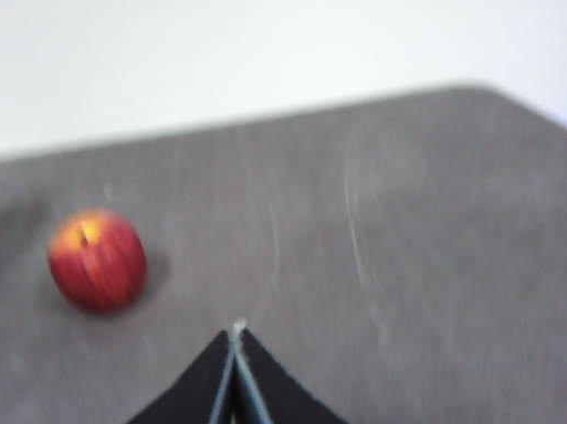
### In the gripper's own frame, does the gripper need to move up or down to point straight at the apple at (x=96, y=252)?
Down.

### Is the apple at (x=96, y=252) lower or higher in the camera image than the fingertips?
Higher.

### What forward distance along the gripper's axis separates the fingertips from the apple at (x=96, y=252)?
230 mm.

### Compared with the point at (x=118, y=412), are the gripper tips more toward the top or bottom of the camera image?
Top.

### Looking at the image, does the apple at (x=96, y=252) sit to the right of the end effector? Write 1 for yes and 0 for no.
0

